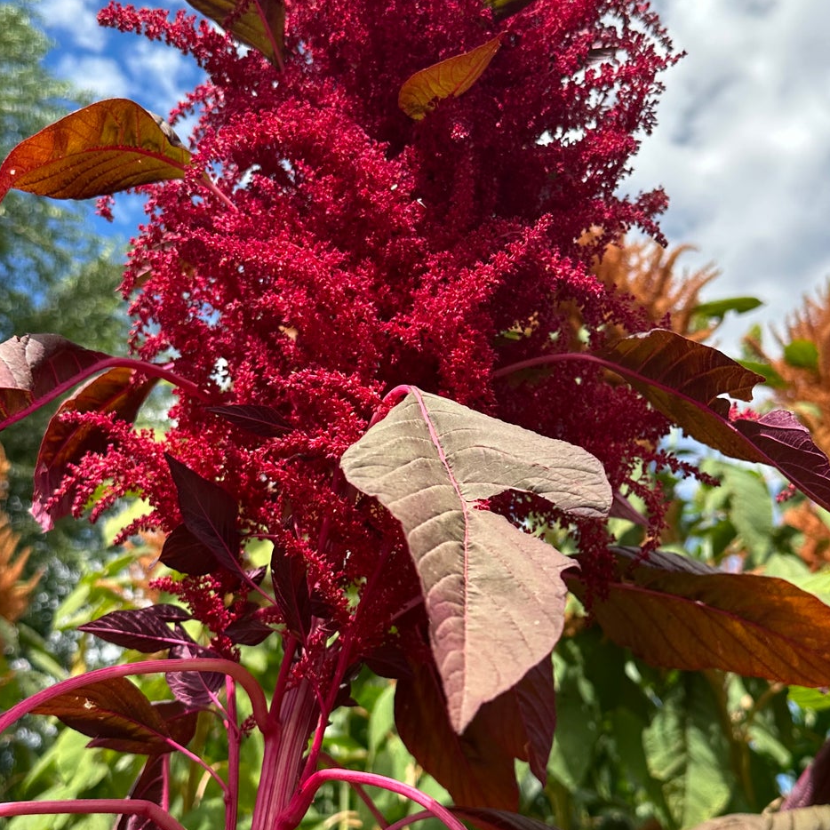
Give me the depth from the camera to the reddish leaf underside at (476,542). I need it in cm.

Roughly 48.4 cm

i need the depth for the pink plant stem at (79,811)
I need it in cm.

Roughly 59.1 cm

